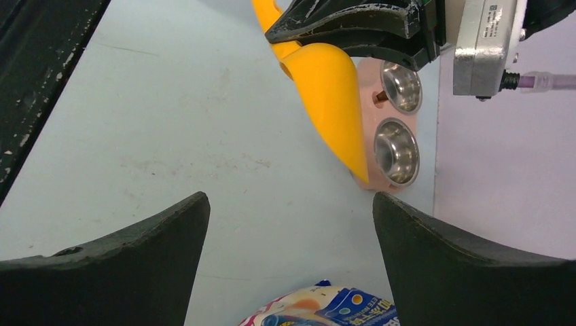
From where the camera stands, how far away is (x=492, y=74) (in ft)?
0.507

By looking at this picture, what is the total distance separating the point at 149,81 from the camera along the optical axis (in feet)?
1.228

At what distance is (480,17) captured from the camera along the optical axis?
0.151 metres

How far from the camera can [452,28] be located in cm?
19.0

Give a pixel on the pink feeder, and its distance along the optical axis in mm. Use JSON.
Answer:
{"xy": [378, 115], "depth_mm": 537}

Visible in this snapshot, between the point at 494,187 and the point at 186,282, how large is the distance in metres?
0.671

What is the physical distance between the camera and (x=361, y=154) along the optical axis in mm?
196

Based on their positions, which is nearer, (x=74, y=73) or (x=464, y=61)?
(x=464, y=61)

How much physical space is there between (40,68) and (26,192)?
0.133 meters

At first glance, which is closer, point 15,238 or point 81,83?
point 15,238

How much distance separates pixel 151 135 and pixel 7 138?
5.25 inches

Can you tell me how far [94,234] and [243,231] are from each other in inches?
6.98

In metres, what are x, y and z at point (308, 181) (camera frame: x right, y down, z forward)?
(0.030, 0.030, 0.488)

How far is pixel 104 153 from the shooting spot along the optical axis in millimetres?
334

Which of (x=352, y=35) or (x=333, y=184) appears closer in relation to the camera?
(x=352, y=35)

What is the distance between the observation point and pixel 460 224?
2.072 feet

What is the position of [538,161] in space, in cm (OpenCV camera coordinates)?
(47.6, -0.4, 55.4)

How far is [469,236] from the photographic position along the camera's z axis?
0.090 metres
